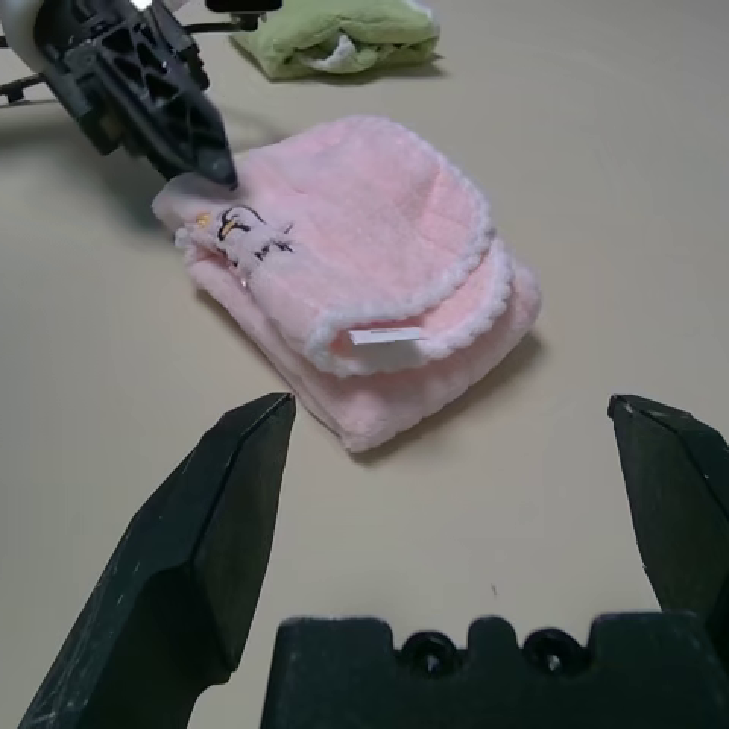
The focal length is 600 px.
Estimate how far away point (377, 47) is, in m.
0.498
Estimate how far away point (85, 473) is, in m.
0.203
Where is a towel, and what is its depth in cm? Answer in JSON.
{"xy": [365, 274], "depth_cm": 24.6}
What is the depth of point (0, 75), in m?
0.421
